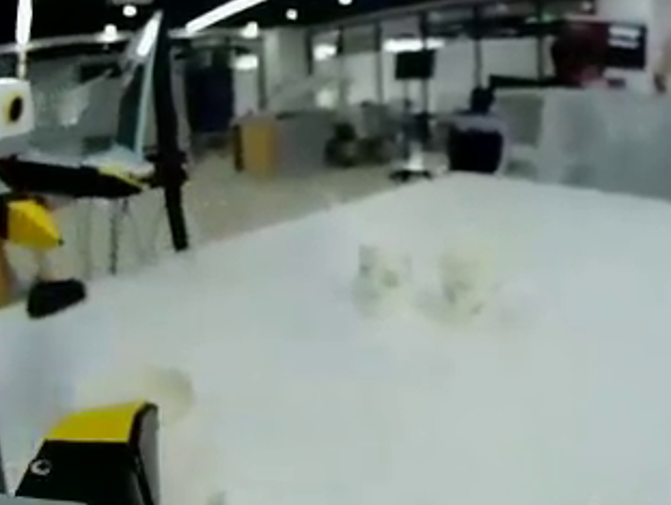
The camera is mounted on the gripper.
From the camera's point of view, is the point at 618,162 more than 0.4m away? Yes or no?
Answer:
yes
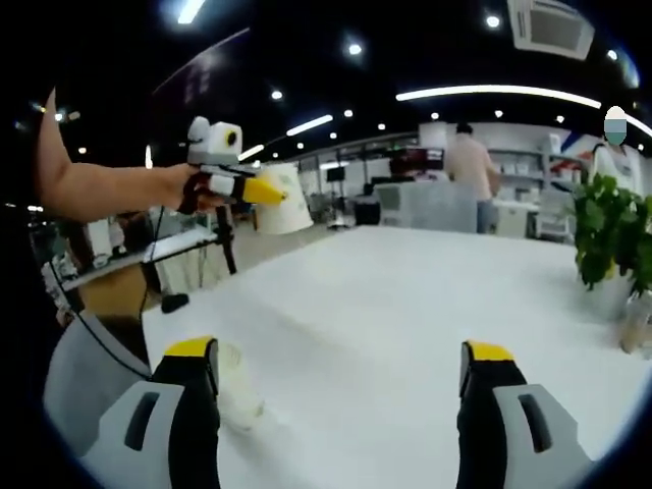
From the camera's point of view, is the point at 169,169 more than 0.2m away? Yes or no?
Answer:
yes
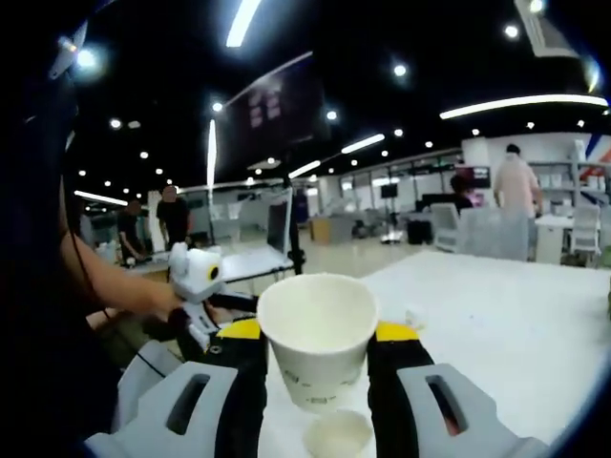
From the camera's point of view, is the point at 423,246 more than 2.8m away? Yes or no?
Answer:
yes
